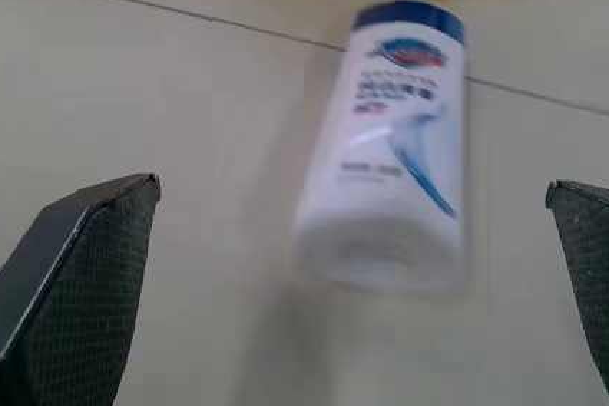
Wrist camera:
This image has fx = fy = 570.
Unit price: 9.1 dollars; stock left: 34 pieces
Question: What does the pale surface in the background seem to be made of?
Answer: Smooth tile

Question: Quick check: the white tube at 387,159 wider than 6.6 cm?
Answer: Nope

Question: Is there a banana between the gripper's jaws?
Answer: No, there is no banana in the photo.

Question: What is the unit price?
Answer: The unit price is 9.1 dollars.

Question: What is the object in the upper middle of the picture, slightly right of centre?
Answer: It is a white plastic bottle with a dark blue cap.

